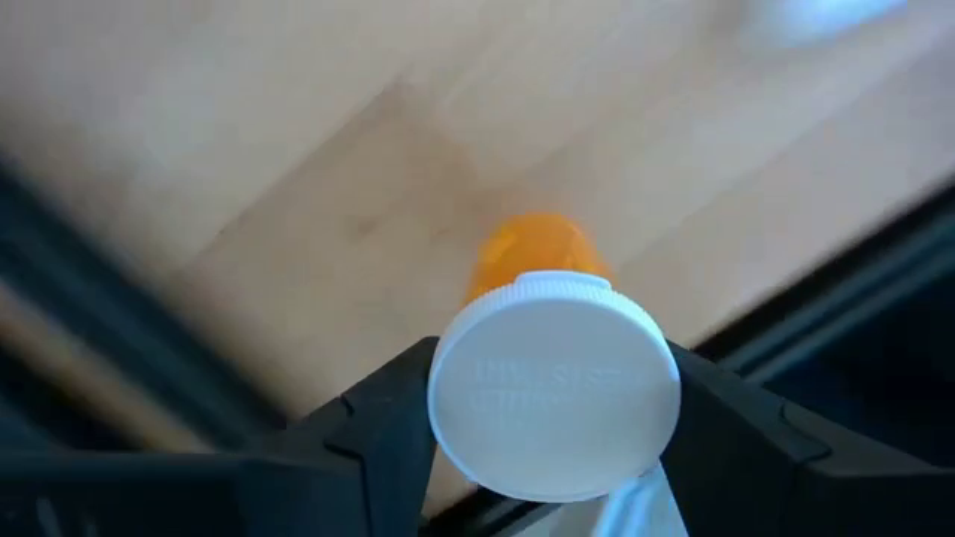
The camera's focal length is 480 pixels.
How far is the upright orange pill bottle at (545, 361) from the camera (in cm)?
8.9
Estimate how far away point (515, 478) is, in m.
0.101
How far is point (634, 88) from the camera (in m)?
0.160
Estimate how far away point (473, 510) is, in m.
0.201
